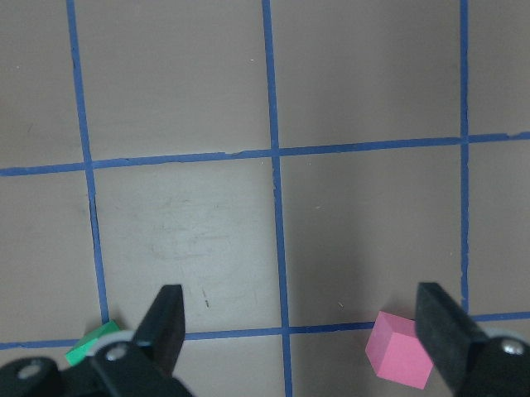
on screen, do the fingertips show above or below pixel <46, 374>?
Above.
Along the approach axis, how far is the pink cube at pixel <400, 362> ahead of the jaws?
26.1 cm.
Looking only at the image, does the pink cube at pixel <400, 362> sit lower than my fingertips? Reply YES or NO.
YES.
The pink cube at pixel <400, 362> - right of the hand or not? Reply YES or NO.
YES.
